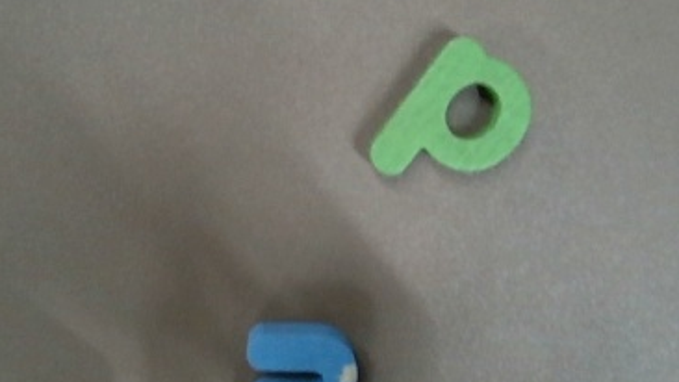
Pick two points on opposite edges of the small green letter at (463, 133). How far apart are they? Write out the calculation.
True span ~ 2.3 cm
Edges: (410, 93), (499, 160)
Span in pixels = sqrt((499 - 410)**2 + (160 - 93)**2) = 111 px
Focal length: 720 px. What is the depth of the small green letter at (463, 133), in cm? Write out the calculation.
Depth = focal length * true span / span in pixels = 720 * 2.3 / 111 = 14.9 cm
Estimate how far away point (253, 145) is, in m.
0.15
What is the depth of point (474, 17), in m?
0.15
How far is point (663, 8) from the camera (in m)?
0.15
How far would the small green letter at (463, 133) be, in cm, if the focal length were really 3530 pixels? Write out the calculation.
Depth = focal length * true span / span in pixels = 3530 * 2.3 / 111 = 73.1 cm
